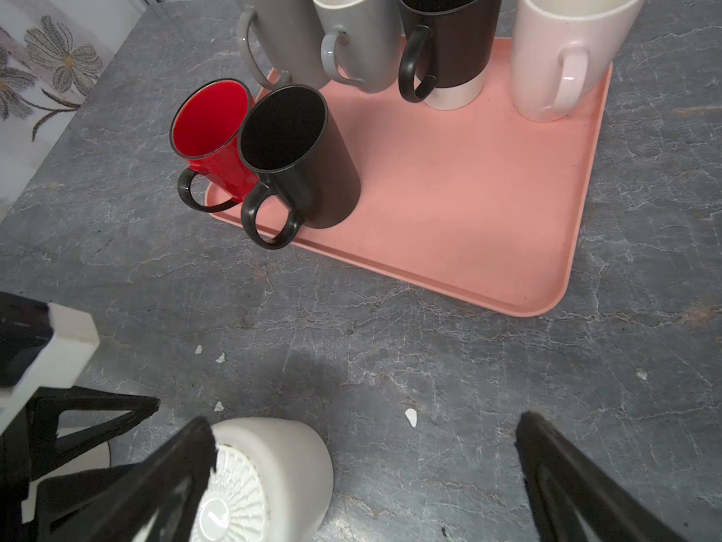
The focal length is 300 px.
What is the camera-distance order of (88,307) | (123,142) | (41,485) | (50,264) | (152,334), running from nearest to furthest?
(41,485), (152,334), (88,307), (50,264), (123,142)

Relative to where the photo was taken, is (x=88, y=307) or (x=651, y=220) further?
(x=88, y=307)

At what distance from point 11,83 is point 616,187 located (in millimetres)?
845

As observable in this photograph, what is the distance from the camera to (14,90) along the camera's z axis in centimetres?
49.5

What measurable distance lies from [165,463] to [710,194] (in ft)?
1.21

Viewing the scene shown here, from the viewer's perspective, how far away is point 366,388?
0.26 meters

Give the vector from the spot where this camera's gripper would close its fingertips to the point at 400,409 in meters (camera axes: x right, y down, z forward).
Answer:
(0.032, 0.056, 0.152)

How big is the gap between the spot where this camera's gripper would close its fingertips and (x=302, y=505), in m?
0.13

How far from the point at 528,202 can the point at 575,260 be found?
5.9cm

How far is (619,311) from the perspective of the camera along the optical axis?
227 mm

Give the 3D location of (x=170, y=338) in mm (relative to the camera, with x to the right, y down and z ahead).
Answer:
(-204, 66, 331)

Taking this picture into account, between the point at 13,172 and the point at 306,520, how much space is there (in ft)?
2.32

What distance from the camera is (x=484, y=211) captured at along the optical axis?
0.903 feet

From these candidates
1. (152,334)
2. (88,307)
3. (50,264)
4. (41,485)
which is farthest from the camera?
(50,264)

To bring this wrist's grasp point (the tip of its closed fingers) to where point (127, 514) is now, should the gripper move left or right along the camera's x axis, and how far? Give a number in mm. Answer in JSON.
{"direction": "left", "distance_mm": 47}

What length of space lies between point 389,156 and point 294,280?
157 mm

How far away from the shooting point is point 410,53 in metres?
0.24

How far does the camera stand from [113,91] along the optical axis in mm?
521

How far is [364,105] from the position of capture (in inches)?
13.91

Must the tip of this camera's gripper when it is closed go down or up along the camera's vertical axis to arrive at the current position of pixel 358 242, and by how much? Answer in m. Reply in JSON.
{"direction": "up", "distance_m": 0.075}

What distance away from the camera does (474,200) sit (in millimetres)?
281

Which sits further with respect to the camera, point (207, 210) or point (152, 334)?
point (152, 334)

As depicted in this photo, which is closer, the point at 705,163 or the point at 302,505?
the point at 302,505

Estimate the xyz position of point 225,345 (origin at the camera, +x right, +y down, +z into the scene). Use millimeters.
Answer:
(-135, 69, 310)

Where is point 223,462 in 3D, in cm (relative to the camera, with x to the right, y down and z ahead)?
(-8.0, 10.4, 18.3)

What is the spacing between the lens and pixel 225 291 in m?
0.33

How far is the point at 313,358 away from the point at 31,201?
54.6 centimetres
